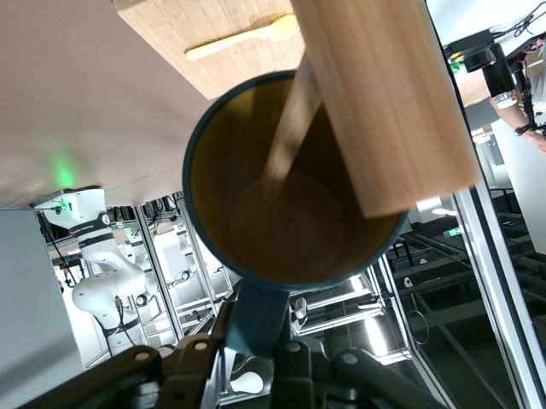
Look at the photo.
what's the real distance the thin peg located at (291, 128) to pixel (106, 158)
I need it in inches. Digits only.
35.6
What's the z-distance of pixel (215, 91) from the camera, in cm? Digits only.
66.2
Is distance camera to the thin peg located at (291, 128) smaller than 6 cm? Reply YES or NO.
NO
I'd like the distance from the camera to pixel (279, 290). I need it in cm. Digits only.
11.1
